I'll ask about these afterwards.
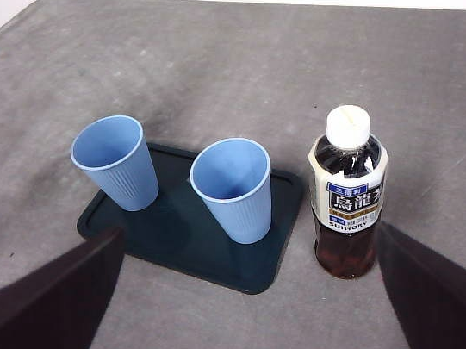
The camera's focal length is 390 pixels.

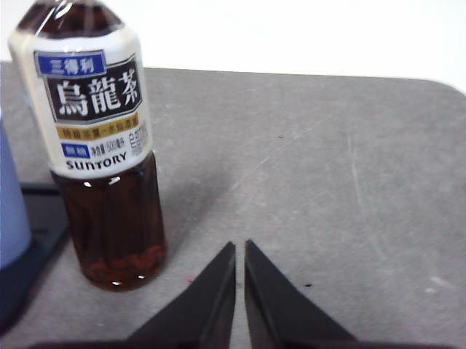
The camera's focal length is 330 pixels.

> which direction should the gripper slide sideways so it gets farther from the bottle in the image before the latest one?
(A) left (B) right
(A)
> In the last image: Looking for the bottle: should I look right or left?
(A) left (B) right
(A)
